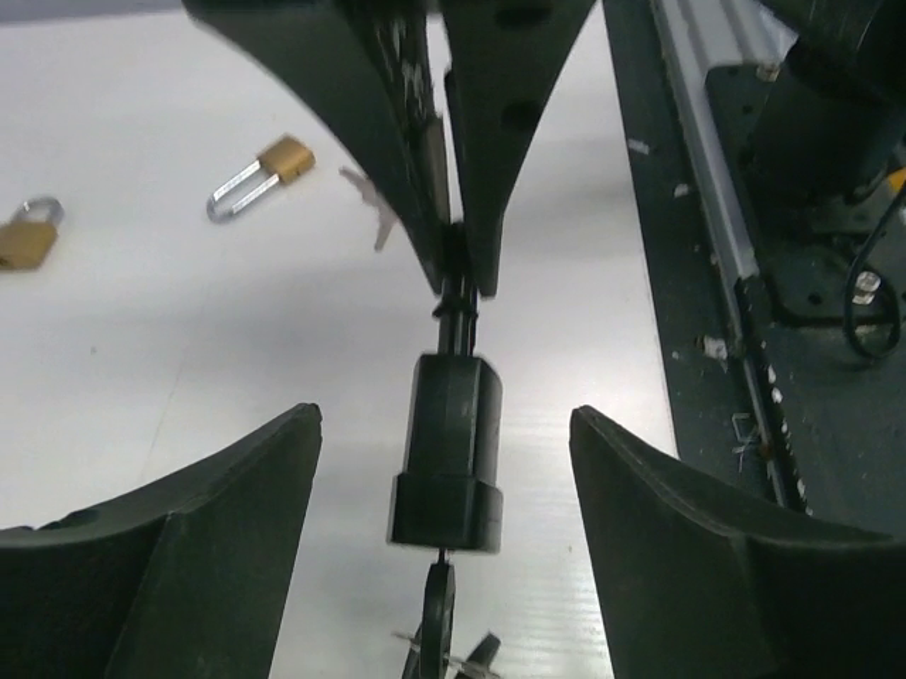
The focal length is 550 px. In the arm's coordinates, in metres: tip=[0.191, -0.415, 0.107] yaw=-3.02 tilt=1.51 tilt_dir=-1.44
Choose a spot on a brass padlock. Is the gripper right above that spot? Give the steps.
Brass padlock: pixel (30, 234)
Spot straight below the gripper: (442, 416)
Offset right in the picture ≈ -0.266 m
Offset up in the picture ≈ 0.182 m
Picture right, in the arm's axes = (cos(yaw), sin(yaw)) = (cos(-3.02), sin(-3.02)) = (-0.993, -0.121)
Picture up, in the arm's axes = (-sin(yaw), cos(yaw)) = (0.121, -0.993)
Move = offset right × picture right + offset up × picture up = -0.266 × (-0.993, -0.121) + 0.182 × (0.121, -0.993) = (0.286, -0.149) m
Goal = tip + move = (0.191, -0.415) + (0.286, -0.149) = (0.477, -0.564) m
Distance to move = √(0.286² + (-0.149)²) = 0.322 m
Lined up (within 0.02 m)? 0.322 ≥ 0.02, so no
